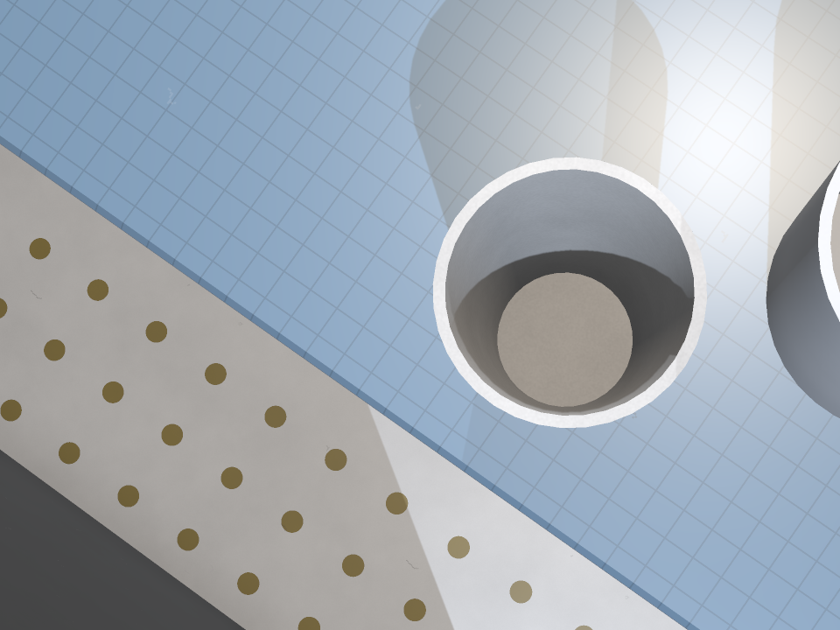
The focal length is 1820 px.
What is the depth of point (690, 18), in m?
0.559
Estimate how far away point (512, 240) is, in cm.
49.4
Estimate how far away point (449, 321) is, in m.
0.444
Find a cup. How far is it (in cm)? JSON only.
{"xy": [570, 292], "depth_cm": 54.7}
